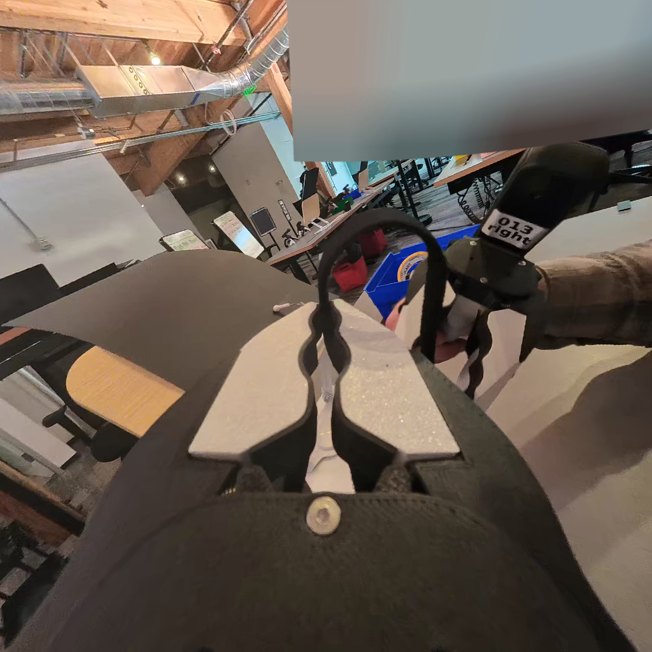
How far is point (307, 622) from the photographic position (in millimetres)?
38

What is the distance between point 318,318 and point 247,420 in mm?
55

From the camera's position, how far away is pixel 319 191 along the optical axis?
14.689 feet

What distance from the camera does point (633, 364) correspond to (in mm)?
333

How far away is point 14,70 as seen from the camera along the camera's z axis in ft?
9.107

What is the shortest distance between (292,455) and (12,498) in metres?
2.693

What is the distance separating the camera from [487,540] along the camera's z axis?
0.151 feet

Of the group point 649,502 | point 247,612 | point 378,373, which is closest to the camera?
point 247,612

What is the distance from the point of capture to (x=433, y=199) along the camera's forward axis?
480.7 centimetres

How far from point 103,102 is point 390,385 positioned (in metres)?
3.821

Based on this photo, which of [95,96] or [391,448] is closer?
[391,448]

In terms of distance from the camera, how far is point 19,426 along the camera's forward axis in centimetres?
259.5

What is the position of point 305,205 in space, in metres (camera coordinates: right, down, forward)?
(-0.201, -1.174, 2.676)

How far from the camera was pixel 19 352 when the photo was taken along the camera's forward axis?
3.531 feet

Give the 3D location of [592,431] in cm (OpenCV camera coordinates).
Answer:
(29.0, 11.5, 29.8)

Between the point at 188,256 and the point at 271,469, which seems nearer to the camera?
the point at 271,469

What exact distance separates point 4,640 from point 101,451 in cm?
87.8

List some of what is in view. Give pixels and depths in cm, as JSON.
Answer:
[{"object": "wooden tabletop", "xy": [116, 388], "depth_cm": 29.0}, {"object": "black mat", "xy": [159, 300], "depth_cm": 40.8}, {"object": "black fabric strap", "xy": [384, 217], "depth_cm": 10.4}]
